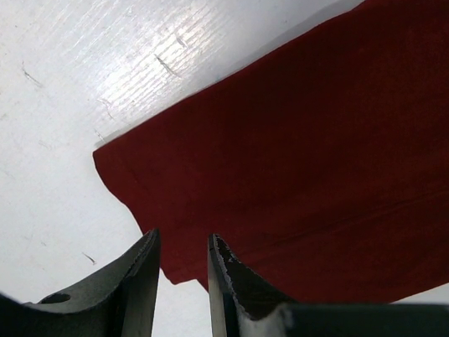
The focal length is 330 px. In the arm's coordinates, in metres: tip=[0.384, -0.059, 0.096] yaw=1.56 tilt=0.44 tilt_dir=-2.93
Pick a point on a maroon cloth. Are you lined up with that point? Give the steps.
Maroon cloth: at (321, 158)
Where the gripper would land: (201, 175)
Gap right in the picture ≈ 0.077 m
Gap up in the picture ≈ 0.015 m
Picture right, in the arm's axes = (cos(yaw), sin(yaw)) = (cos(1.56), sin(1.56)) = (0.011, 1.000)
Picture up, in the arm's axes = (-sin(yaw), cos(yaw)) = (-1.000, 0.011)
Move = gap right × picture right + gap up × picture up = 0.077 × (0.011, 1.000) + 0.015 × (-1.000, 0.011) = (-0.014, 0.077) m
Goal = tip + move = (0.384, -0.059) + (-0.014, 0.077) = (0.370, 0.018) m
Length of the move = √((-0.014)² + 0.077²) = 0.078 m
Lined up (within 0.02 m)? 0.078 ≥ 0.02, so no
